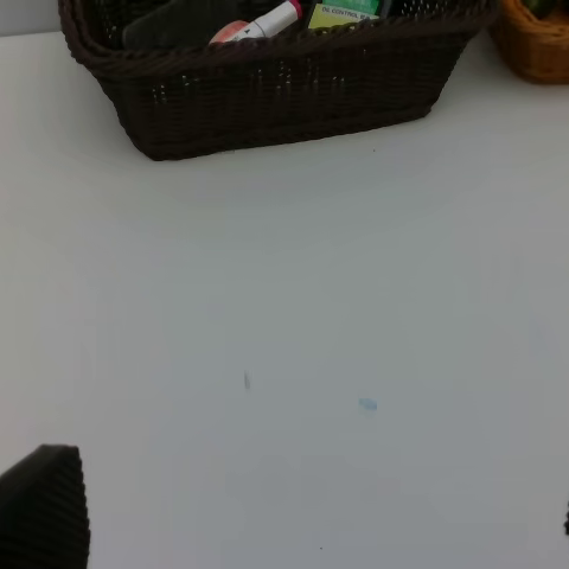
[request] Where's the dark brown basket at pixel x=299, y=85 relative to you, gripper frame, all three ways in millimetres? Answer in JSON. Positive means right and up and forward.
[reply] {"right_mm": -7, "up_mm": 9, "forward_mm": 417}
